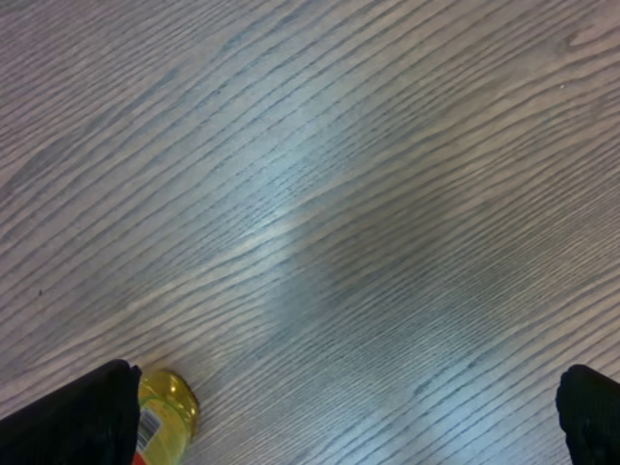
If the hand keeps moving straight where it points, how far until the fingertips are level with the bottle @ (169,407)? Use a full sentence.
Moving straight along its axis, the tool tip reaches the level of the bottle @ (169,407) after 5.1 in.
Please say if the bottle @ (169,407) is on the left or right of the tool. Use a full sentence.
With the gripper as reference, the bottle @ (169,407) sits to the left.
